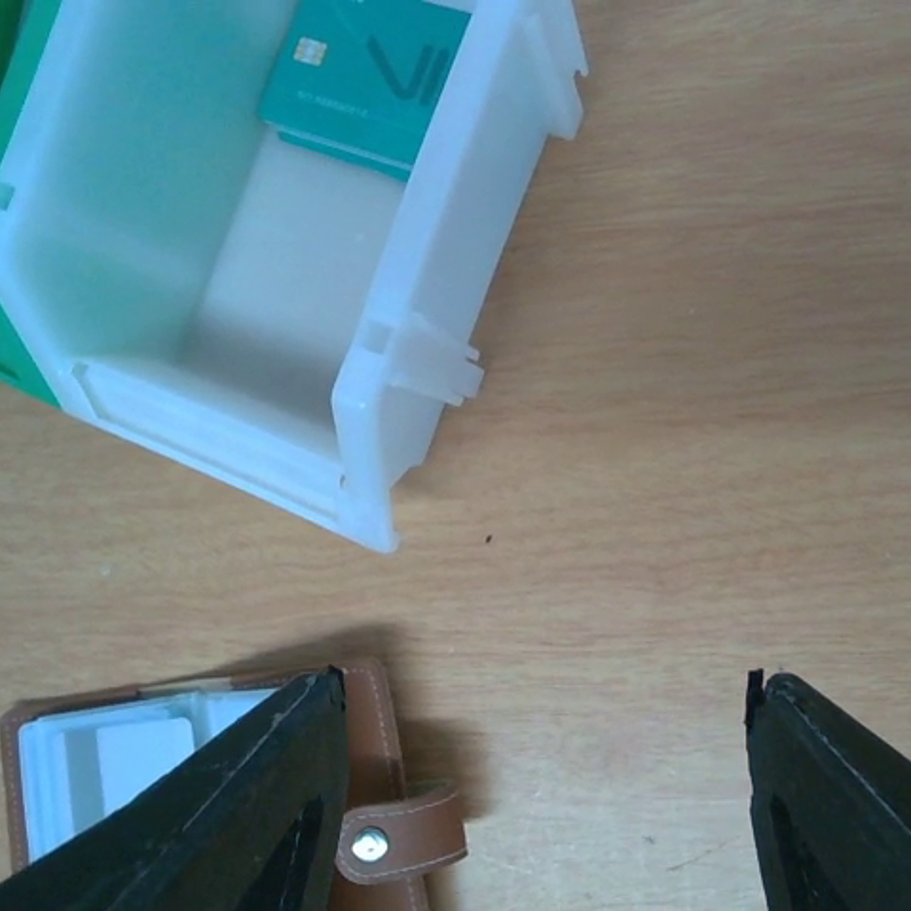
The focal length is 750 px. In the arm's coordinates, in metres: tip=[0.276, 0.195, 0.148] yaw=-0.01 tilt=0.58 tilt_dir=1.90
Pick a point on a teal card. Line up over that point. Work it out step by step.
Teal card: at (363, 65)
Where the gripper would land: (643, 600)
Gap right in the picture ~ -0.090 m
Gap up in the picture ~ 0.175 m
Picture right, in the arm's axes = (cos(yaw), sin(yaw)) = (cos(-0.01), sin(-0.01)) = (1.000, -0.010)
Picture up, in the arm's axes = (-sin(yaw), cos(yaw)) = (0.010, 1.000)
Move = gap right * picture right + gap up * picture up = -0.090 * (1.000, -0.010) + 0.175 * (0.010, 1.000) = (-0.088, 0.176) m
Target = tip + move = (0.276, 0.195) + (-0.088, 0.176) = (0.188, 0.371) m
Distance to move = sqrt((-0.088)**2 + 0.176**2) = 0.197 m
Lined up already (within 0.02 m)? 0.197 >= 0.02, so no
